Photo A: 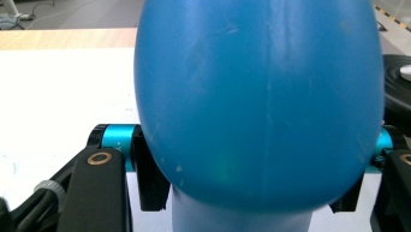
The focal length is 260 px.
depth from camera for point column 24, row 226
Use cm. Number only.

6.0

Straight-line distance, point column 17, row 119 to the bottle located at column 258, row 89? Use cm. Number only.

29.2

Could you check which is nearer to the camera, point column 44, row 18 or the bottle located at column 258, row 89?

bottle located at column 258, row 89

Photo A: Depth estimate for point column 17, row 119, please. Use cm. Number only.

26.8

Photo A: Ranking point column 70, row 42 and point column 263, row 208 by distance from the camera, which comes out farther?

point column 70, row 42

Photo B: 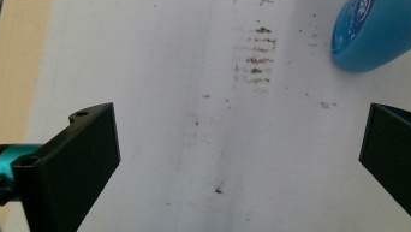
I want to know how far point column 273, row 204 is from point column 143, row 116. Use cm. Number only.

17.2

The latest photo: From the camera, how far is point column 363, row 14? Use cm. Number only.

19.1

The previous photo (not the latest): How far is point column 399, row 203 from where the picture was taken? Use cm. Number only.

6.0

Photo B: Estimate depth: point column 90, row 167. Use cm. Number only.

8.4

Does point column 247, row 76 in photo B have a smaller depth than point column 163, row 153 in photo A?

no

